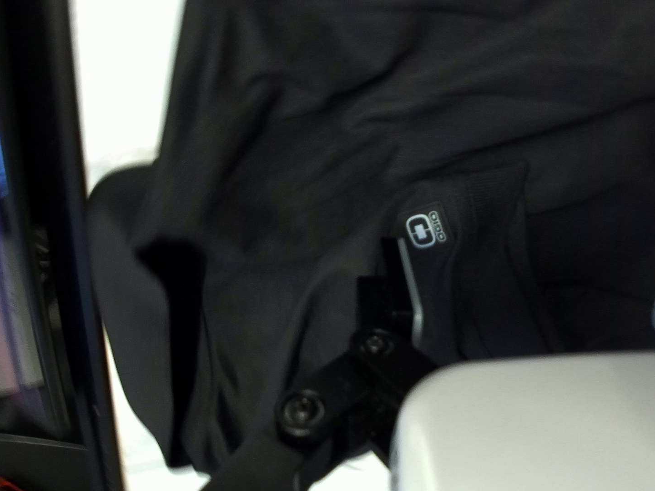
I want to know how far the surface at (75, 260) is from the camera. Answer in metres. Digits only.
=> 0.241
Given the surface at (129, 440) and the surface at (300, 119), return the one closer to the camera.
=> surface at (300, 119)
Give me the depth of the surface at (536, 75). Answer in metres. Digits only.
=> 0.197
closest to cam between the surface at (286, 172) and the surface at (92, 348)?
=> surface at (286, 172)
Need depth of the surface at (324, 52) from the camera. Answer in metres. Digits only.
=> 0.188
